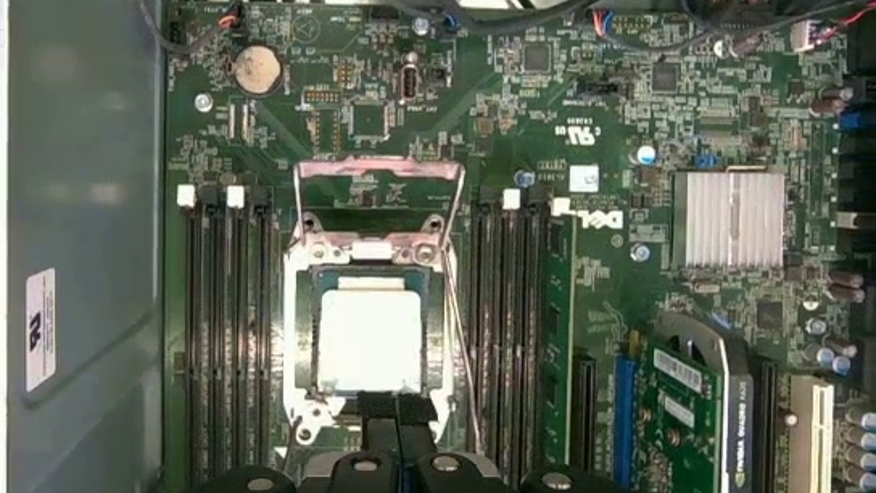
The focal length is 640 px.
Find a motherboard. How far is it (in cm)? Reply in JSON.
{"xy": [551, 231], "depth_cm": 27.4}
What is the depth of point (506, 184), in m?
0.28
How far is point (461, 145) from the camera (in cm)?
28.5
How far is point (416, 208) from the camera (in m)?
0.28
